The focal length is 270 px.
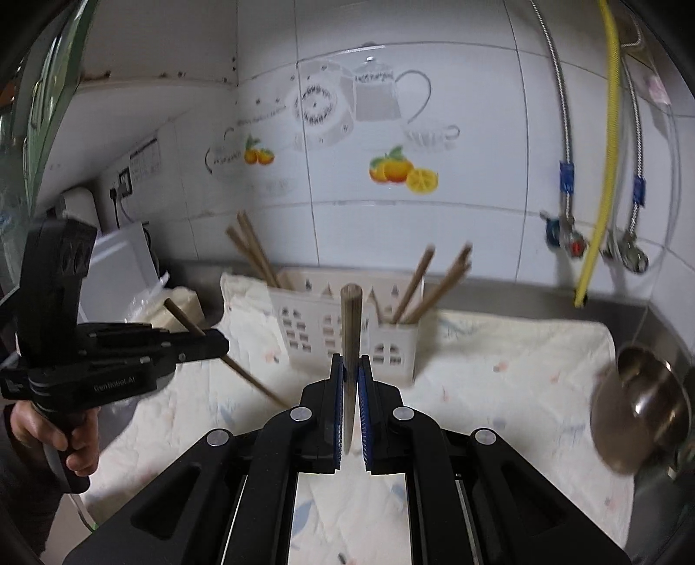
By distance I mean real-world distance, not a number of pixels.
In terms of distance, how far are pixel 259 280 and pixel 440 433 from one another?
45.5 centimetres

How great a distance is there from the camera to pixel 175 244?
1.919 ft

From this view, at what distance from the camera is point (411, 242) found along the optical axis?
1.290ft

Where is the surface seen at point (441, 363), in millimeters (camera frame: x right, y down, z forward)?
(144, 102, 380)

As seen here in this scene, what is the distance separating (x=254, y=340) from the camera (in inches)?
18.18

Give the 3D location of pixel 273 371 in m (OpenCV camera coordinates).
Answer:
(-0.115, 0.119, 0.397)

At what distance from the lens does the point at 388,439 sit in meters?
0.071

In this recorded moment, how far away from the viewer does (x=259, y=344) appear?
453 millimetres

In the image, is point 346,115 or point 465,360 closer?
point 346,115

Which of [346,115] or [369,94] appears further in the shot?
[346,115]

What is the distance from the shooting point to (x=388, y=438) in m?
0.071

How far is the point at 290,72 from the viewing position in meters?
0.308

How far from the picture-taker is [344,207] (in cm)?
40.1

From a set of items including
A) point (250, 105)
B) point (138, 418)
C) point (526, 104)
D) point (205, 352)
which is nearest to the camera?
point (205, 352)

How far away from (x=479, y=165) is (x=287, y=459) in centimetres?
38.2

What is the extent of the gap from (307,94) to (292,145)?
0.296 ft

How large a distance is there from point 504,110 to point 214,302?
26.53 inches
